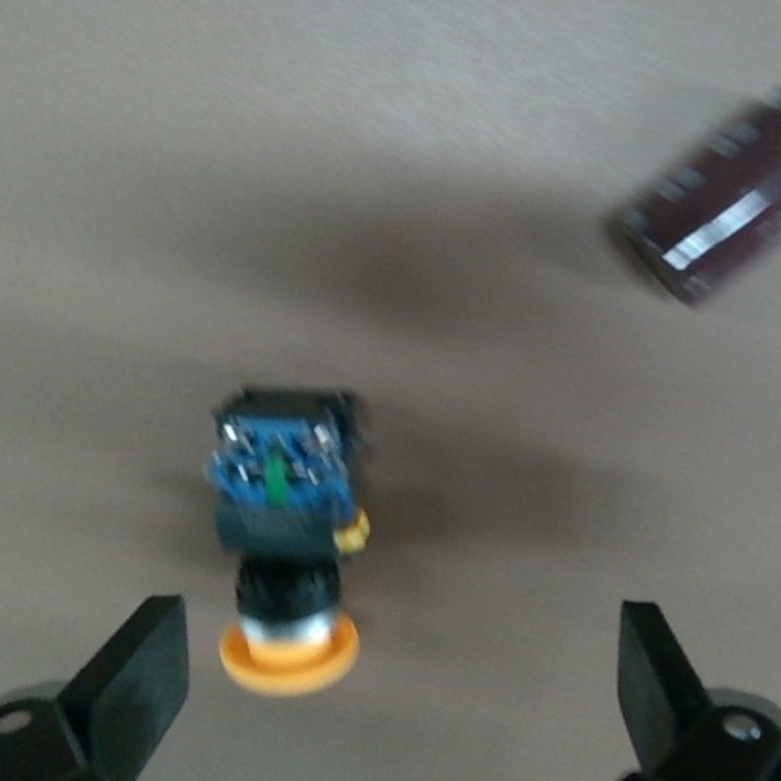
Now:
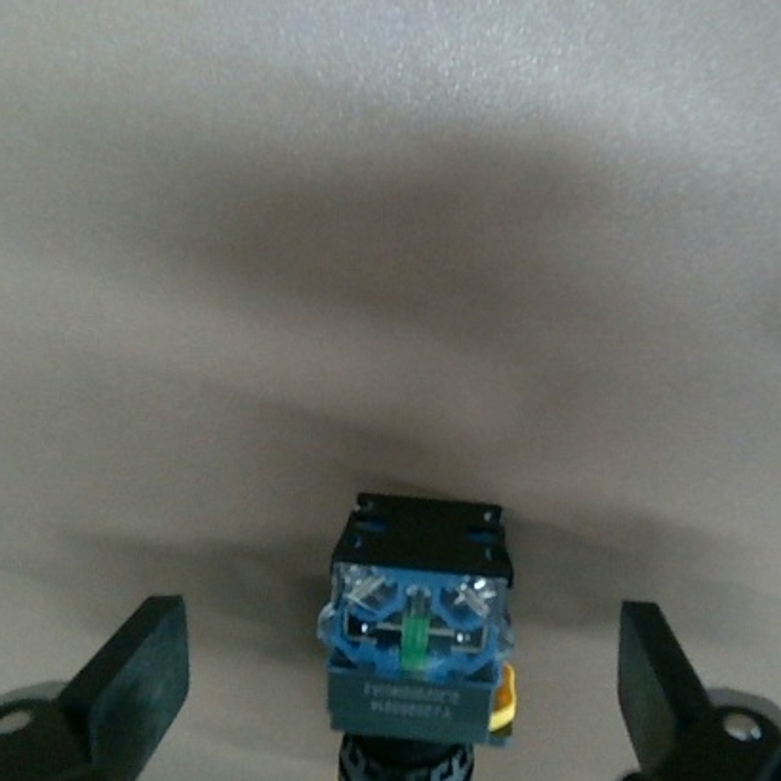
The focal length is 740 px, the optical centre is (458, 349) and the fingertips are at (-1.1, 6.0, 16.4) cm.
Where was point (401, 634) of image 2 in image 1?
[266, 476]
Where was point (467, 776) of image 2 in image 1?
[331, 591]
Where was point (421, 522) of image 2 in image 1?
[285, 399]
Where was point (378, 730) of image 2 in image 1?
[255, 551]
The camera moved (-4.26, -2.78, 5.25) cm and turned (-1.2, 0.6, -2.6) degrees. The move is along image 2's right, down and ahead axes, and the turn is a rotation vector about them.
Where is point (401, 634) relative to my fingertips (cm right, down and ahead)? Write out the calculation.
Same point in image 1: (266, 476)
Lens distortion: small
Without the rotation = (266, 476) rotated by (1.2, -0.6, 2.6) degrees = (253, 451)
Parallax in y = 451 - 634 = -183 px
Pixels from centre = 451 - 349 = 102 px
Depth = (focal length × move down - pixels from centre × move ahead) / parallax = (740 × (-2.78) - 102 × 5.25) / (-183) = (-2057.2 - 535.5) / (-183) = -2592.7 / (-183) = 14.2 cm
Right of the camera = (x - centre x) × depth / focal length = (401 - 458) × 14.2 / 740 = -1.1 cm
Down from the camera = (y - centre y) × depth / focal length = (634 - 349) × 14.2 / 740 = 5.5 cm
From the fingertips = (right, down, depth) - fingertips = (-1.1, 5.5, 14.2) - (-1.1, 6.0, 16.4) = (0.0, -0.5, -2.2) cm
Would the fingertips close on that exact spot? yes
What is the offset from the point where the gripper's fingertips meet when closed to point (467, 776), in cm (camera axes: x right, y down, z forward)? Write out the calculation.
Same point in image 1: (331, 591)
Lens distortion: small
Without the rotation = (331, 591) rotated by (1.2, -0.6, 2.6) degrees = (313, 568)
Parallax in y = 568 - 776 = -208 px
Pixels from centre = 568 - 349 = 219 px
Depth = (focal length × move down - pixels from centre × move ahead) / parallax = (740 × (-2.78) - 219 × 5.25) / (-208) = (-2057.2 - 1149.75) / (-208) = -3206.95 / (-208) = 15.4 cm
Right of the camera = (x - centre x) × depth / focal length = (467 - 458) × 15.4 / 740 = 0.2 cm
Down from the camera = (y - centre y) × depth / focal length = (776 - 349) × 15.4 / 740 = 8.9 cm
From the fingertips = (right, down, depth) - fingertips = (0.2, 8.9, 15.4) - (-1.1, 6.0, 16.4) = (1.3, 2.9, -1.0) cm
Would the fingertips close on that exact spot? no
